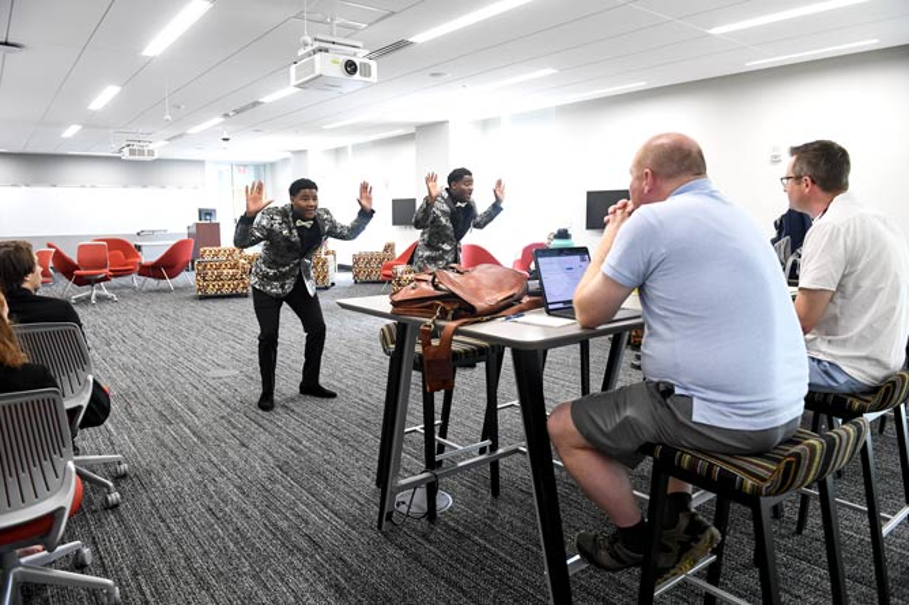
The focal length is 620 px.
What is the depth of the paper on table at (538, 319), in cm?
194.6
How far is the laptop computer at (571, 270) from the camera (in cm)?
217.0
